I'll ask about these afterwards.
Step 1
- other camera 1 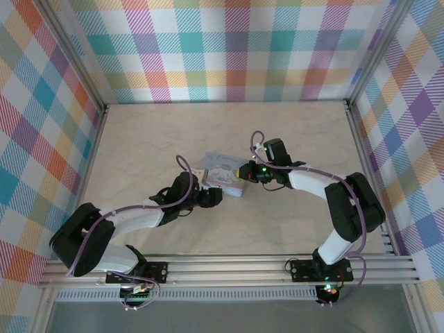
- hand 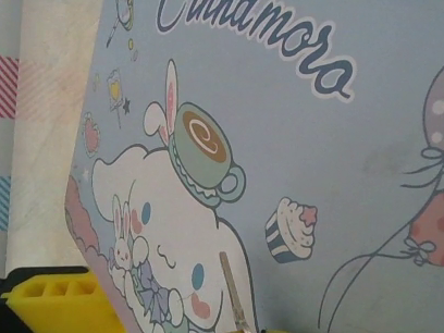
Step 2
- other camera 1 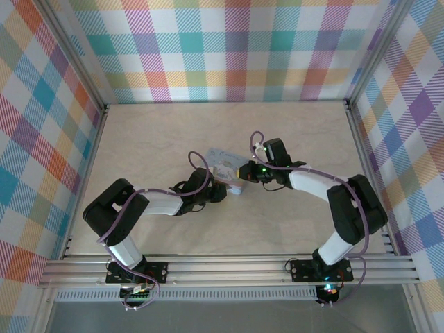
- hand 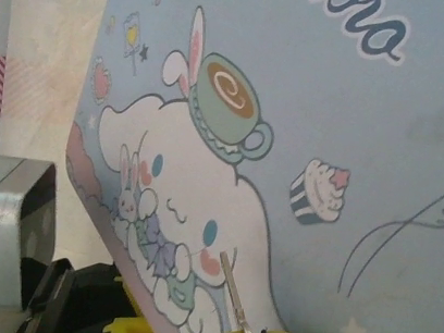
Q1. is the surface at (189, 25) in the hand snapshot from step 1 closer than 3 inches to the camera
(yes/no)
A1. No.

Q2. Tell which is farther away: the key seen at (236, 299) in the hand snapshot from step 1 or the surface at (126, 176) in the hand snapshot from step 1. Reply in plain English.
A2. The surface at (126, 176) in the hand snapshot from step 1, I'd say.

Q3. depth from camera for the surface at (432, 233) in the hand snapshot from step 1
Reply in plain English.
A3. I'd estimate 2.6 inches.

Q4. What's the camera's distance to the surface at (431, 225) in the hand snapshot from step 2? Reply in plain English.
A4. Estimated at 2.7 inches.

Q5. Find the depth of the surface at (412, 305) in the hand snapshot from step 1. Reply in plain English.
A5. It's about 2.7 inches away.

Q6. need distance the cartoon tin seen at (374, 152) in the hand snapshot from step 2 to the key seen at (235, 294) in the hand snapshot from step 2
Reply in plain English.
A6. Around 2.0 inches.

